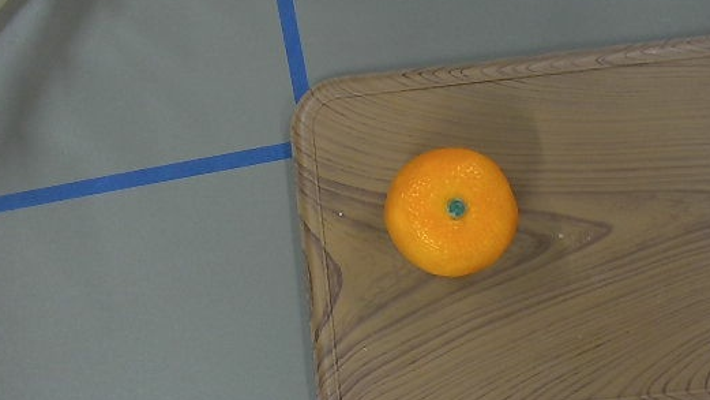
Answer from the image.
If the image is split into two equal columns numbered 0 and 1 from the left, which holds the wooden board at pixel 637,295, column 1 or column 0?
Column 1.
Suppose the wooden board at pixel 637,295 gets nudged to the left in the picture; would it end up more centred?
Yes.
